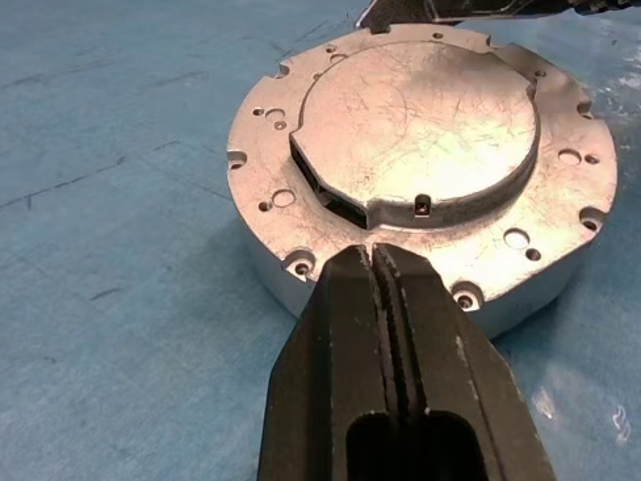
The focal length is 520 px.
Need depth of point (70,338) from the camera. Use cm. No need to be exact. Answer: Looks like 12 centimetres.
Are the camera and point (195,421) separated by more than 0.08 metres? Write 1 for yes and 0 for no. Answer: 1
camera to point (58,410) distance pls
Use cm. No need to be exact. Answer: Estimated at 11 centimetres.
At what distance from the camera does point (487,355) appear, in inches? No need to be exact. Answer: I'd estimate 3 inches.
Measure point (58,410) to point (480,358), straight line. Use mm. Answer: My estimate is 88 millimetres.
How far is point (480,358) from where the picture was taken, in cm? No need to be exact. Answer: I'd say 7 centimetres.
